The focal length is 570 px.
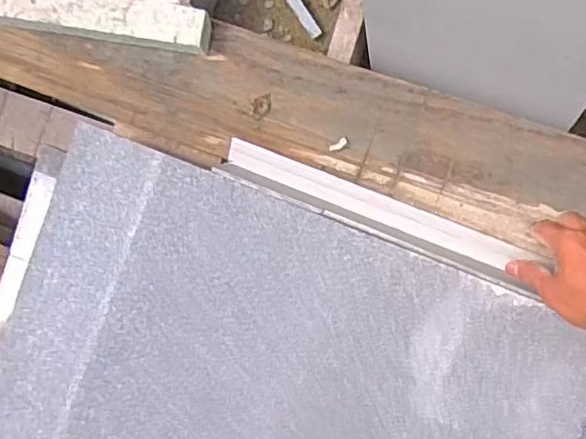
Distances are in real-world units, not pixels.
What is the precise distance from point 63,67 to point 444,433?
588mm

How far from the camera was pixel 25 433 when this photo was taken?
2.142ft

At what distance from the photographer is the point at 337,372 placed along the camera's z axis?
572mm

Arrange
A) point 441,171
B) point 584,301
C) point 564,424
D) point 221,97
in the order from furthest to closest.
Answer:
1. point 221,97
2. point 441,171
3. point 564,424
4. point 584,301

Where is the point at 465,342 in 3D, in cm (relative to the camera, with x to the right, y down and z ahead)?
(17.3, 12.3, 54.2)

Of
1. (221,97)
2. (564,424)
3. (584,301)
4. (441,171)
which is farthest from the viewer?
(221,97)

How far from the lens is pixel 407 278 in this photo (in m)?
0.560

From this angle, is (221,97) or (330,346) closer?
(330,346)

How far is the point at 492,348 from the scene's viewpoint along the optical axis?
0.535m

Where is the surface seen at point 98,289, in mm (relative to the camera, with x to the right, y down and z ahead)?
(-210, 80, 637)

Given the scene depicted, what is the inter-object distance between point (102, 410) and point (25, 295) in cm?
15.7

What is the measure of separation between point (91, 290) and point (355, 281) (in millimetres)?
292

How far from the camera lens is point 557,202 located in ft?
1.837

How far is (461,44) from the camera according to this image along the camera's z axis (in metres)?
0.689

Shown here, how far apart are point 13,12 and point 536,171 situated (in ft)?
1.958

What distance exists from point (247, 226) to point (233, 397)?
184 mm

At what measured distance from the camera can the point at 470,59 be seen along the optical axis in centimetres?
70.5

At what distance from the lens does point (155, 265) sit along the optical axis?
2.053 ft

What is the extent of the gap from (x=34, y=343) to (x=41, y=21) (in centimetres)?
35.9

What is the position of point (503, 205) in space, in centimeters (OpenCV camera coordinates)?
(22.0, -1.3, 57.4)

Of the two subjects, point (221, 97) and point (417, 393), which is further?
point (221, 97)

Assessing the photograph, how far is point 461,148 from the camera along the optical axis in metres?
0.589
